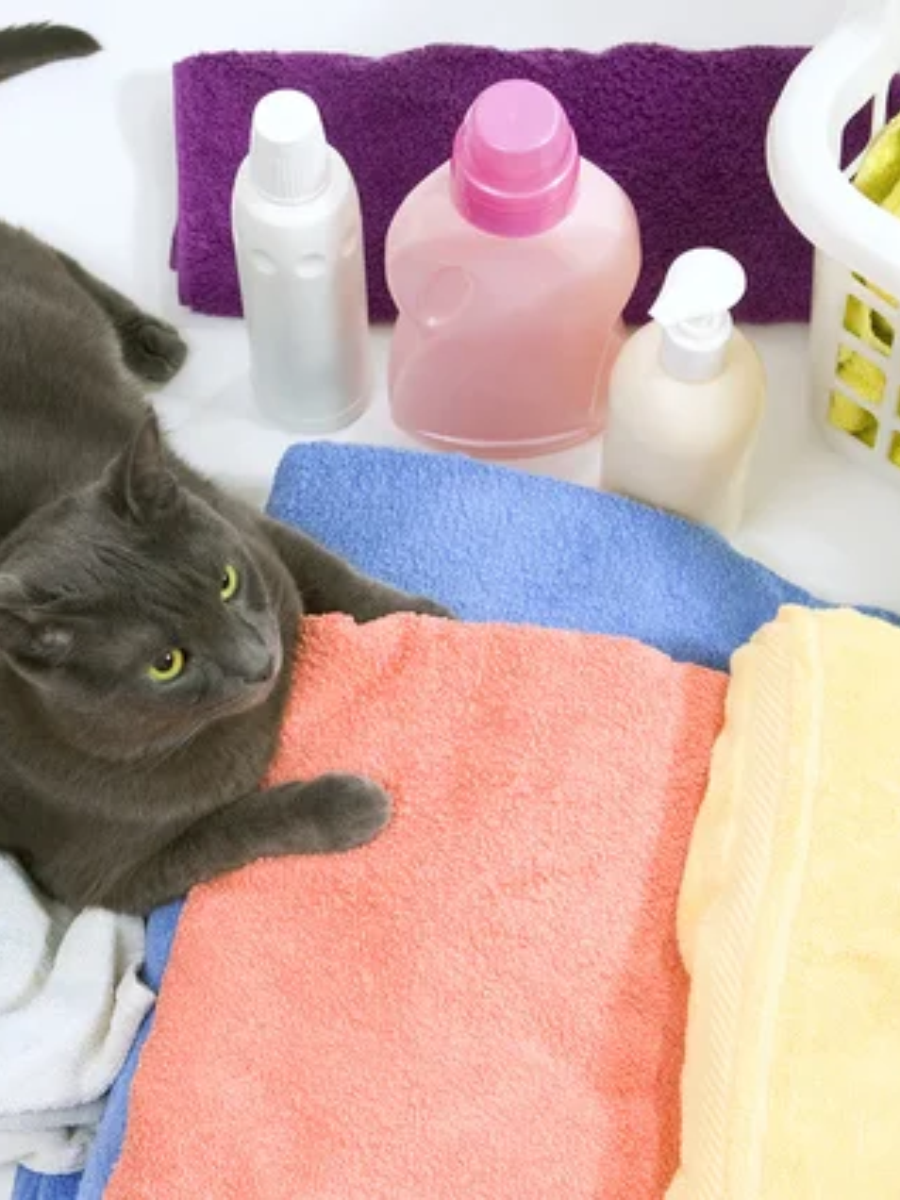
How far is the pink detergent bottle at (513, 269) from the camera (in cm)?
108.0
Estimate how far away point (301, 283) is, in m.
1.072
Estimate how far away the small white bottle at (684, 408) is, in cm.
102.4
